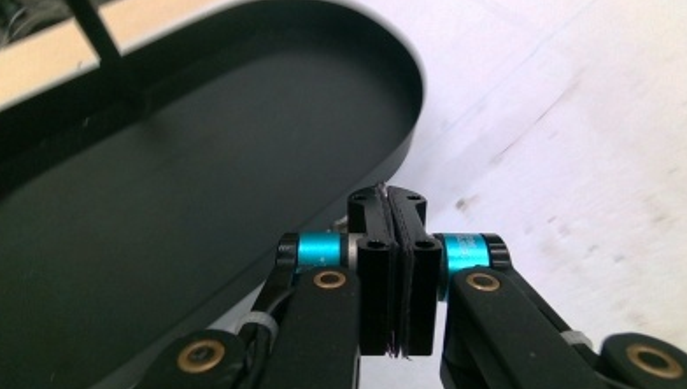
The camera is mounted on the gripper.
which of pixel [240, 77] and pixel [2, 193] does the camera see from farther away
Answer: pixel [240, 77]
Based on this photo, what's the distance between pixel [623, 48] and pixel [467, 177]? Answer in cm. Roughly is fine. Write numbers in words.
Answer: nineteen centimetres
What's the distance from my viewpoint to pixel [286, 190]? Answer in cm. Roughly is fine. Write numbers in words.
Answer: twenty-one centimetres
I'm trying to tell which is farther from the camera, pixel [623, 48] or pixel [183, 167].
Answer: pixel [623, 48]
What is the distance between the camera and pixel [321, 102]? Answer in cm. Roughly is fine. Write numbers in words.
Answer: twenty-five centimetres
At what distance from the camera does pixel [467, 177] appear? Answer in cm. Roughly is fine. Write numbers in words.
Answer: twenty-two centimetres
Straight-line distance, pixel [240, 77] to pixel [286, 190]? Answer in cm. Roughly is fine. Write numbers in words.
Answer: nine centimetres
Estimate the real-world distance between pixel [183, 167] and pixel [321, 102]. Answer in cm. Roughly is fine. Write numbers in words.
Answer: nine centimetres
